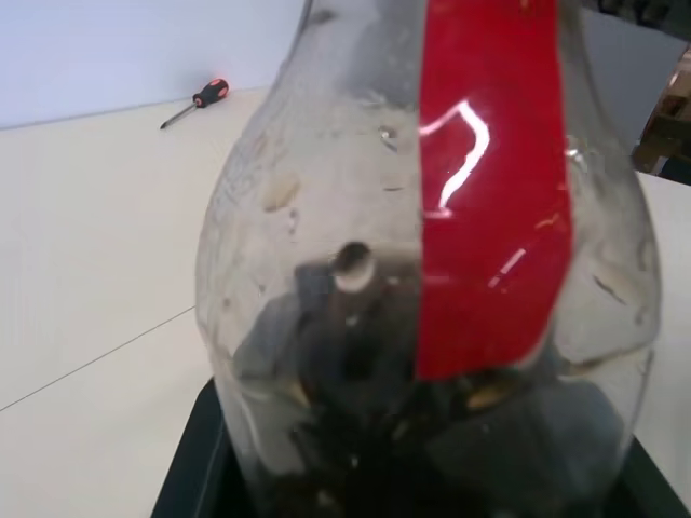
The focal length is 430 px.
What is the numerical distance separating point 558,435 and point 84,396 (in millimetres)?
221

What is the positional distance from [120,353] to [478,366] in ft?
0.719

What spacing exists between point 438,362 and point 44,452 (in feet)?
0.644

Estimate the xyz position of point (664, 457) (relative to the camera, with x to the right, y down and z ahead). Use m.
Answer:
(0.161, 0.100, 0.211)

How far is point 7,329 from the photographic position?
0.772ft

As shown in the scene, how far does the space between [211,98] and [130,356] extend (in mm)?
463

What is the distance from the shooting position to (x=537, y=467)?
0.230 feet

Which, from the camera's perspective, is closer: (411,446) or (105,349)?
(411,446)

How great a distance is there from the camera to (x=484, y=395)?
0.235ft

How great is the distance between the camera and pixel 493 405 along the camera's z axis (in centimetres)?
7.1

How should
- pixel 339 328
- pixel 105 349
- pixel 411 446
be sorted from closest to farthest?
pixel 411 446, pixel 339 328, pixel 105 349

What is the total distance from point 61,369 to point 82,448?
0.052 m

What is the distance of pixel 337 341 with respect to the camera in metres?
0.087

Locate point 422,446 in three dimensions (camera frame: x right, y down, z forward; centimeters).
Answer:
(1.2, 2.9, 6.6)

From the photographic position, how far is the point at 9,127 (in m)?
0.471

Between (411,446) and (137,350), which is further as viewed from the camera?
(137,350)

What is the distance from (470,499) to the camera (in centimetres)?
6.6

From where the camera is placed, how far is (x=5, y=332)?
0.234 m

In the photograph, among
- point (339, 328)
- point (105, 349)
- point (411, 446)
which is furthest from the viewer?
point (105, 349)

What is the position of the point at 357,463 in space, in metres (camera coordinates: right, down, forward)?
(0.002, 0.032, 0.067)

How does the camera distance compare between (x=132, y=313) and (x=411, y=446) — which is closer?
(x=411, y=446)

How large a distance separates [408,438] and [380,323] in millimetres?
39

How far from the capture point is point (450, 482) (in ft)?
0.217
